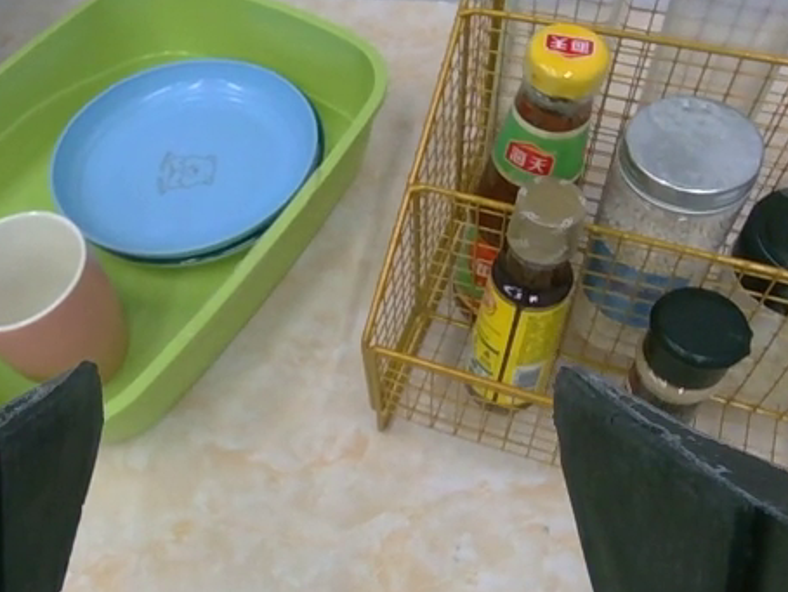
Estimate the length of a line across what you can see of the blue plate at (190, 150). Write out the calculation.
Actual span ≈ 20.0 cm
Opposite edges: (55, 203), (315, 116)
Span in pixels = √((315 − 55)² + (203 − 116)²) = 274 px
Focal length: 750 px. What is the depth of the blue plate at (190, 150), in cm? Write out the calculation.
Distance from the camera = focal length × actual span / span in pixels = 750 × 20.0 / 274 = 54.7 cm
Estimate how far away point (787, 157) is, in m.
0.535
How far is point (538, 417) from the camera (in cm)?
45.1
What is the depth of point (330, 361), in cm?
48.8
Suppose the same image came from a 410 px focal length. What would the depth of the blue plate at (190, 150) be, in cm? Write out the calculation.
Distance from the camera = focal length × actual span / span in pixels = 410 × 20.0 / 274 = 29.9 cm
